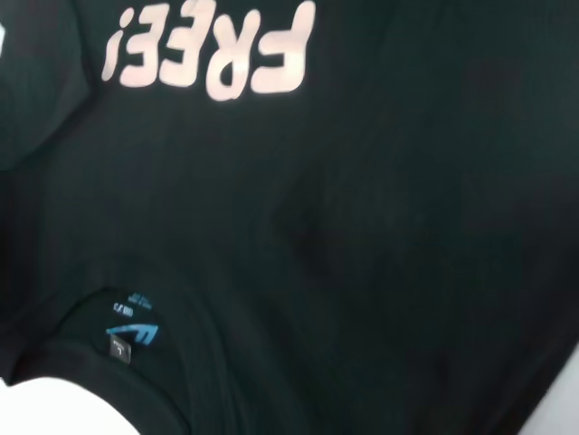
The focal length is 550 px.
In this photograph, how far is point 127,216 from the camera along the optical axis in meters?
0.34

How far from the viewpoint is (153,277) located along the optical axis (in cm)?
31.3

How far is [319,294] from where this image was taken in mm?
248

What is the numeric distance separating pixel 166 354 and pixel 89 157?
0.15 m

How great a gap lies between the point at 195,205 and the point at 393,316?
133 millimetres

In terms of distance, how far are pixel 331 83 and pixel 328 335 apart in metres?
0.12

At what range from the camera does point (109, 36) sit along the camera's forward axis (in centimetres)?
38.2

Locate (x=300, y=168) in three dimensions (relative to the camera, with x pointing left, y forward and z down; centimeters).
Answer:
(-0.3, 26.6, -2.5)

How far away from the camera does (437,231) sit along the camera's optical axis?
0.22 meters

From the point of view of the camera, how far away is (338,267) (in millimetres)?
245

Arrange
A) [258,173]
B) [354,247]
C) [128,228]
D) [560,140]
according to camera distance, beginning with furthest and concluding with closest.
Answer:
[128,228] → [258,173] → [354,247] → [560,140]

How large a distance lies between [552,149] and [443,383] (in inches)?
3.77

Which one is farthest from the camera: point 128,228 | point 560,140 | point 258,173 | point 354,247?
point 128,228

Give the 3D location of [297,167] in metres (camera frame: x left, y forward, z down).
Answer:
(-0.001, 0.268, -0.025)

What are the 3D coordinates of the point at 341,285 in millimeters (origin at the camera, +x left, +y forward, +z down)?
(-21, 242, 29)

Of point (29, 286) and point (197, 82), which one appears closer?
point (197, 82)

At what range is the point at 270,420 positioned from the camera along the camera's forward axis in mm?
250

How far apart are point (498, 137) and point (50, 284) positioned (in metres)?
0.29

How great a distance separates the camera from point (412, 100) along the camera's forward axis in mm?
237

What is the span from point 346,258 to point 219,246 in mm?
77

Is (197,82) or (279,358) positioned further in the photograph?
(197,82)

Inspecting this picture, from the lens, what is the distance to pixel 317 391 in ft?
0.79

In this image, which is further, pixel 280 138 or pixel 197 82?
pixel 197 82
